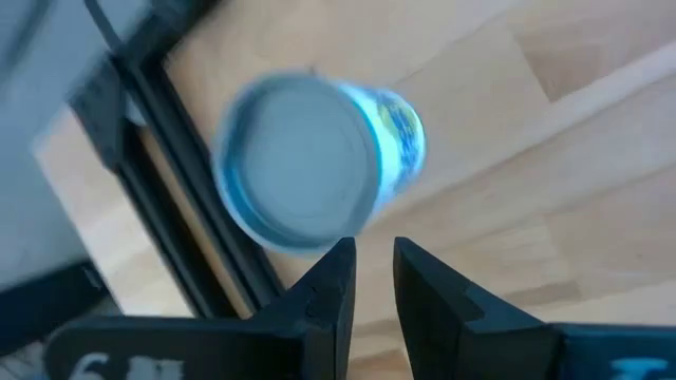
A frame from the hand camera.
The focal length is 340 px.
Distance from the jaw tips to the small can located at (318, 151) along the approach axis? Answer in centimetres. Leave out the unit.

1.9

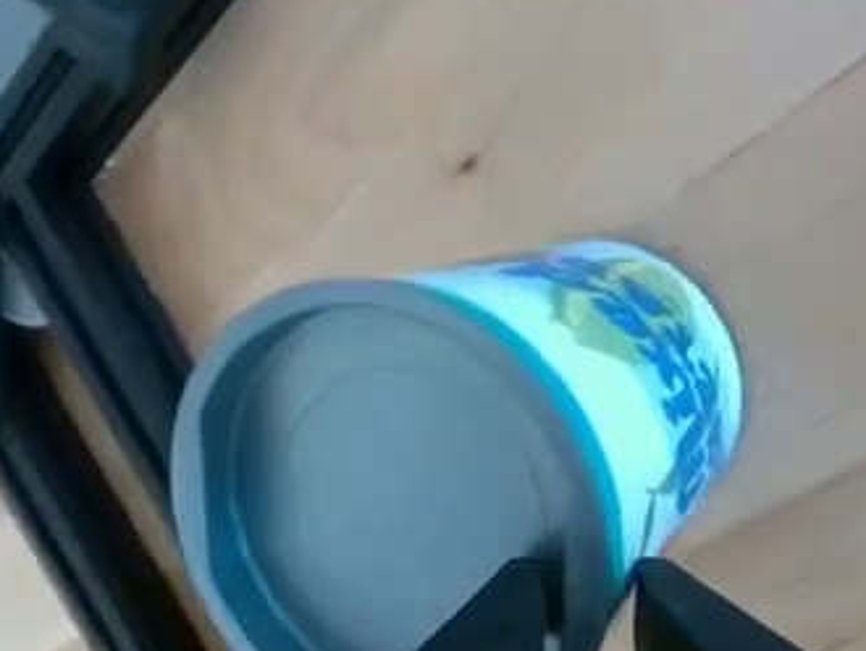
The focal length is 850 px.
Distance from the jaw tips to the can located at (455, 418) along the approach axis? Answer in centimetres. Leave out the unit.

1.0

